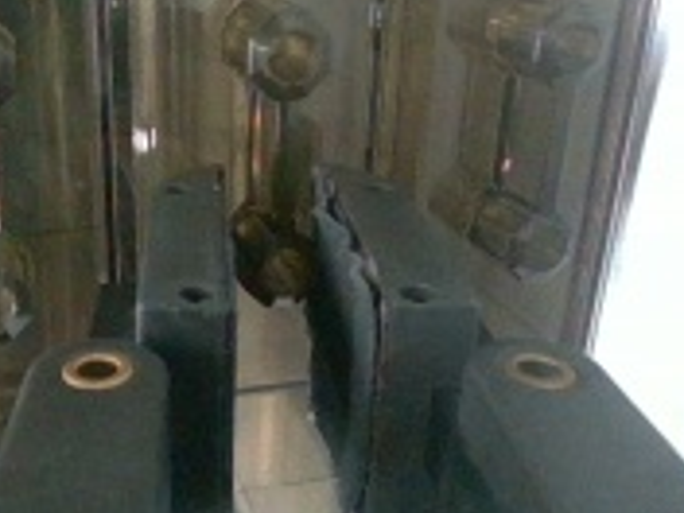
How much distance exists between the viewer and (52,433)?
0.06m

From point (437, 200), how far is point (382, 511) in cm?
3.9

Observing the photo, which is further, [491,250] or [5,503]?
[491,250]

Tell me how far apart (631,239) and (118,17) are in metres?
0.08

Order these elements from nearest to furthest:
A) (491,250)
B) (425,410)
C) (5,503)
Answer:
(5,503), (425,410), (491,250)

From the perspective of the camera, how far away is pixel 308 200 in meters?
0.09

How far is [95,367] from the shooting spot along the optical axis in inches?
2.73

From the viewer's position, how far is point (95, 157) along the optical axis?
0.08 metres

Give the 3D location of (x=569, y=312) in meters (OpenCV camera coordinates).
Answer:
(0.029, 0.007, 0.117)

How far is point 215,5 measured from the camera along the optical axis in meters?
0.08

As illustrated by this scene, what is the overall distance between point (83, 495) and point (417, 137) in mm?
60

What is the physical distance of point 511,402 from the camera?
0.07 metres

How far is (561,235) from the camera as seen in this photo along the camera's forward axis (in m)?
0.11

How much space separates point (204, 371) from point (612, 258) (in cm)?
6.9

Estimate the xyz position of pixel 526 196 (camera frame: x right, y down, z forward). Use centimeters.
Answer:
(2.1, -0.7, 10.2)

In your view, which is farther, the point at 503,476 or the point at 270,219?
the point at 270,219

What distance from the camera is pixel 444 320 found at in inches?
3.01

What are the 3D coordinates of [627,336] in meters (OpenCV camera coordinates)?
(0.039, 0.011, 0.128)

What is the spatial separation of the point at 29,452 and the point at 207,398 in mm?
19

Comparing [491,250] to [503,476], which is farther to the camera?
[491,250]

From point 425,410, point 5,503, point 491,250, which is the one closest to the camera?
point 5,503

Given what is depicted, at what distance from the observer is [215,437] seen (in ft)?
0.25

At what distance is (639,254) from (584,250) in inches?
0.41
